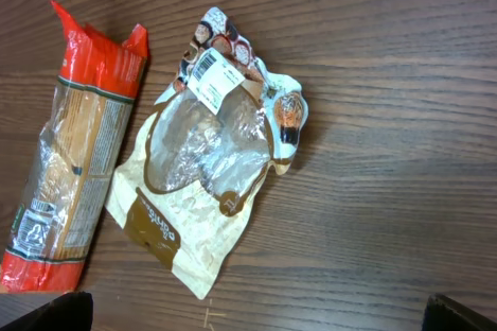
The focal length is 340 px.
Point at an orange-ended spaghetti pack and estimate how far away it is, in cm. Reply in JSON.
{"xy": [101, 71], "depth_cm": 30.1}
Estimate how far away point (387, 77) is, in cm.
25.7
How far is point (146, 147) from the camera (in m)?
0.336
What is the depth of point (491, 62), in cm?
23.2
